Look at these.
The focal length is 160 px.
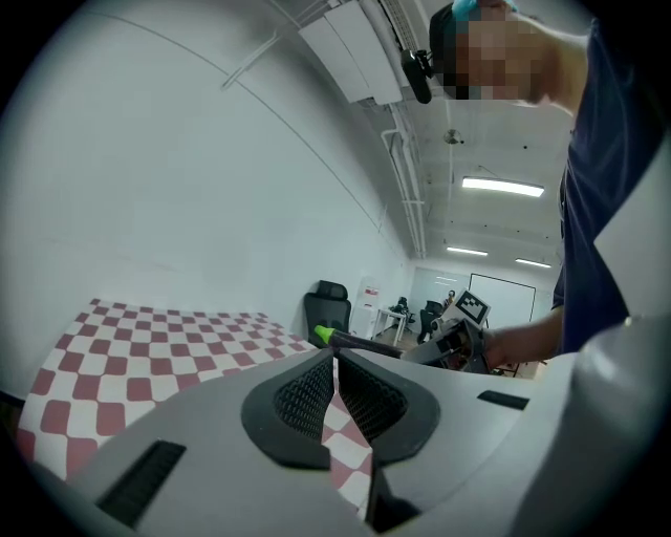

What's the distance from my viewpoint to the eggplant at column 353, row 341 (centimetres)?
22.7
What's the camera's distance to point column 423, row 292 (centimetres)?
308.1
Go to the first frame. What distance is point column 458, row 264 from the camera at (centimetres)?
283.5
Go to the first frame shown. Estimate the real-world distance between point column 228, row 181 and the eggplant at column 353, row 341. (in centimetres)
86.0
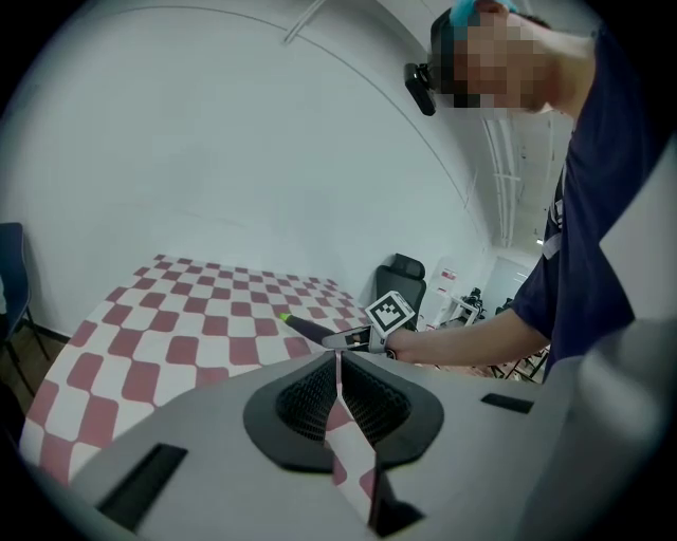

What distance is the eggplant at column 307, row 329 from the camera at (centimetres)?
36.8
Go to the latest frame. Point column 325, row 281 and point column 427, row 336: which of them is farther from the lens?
point column 325, row 281
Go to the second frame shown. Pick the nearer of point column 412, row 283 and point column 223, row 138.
point column 223, row 138
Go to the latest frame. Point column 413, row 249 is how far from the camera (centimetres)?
121.7
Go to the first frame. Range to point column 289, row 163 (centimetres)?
84.6
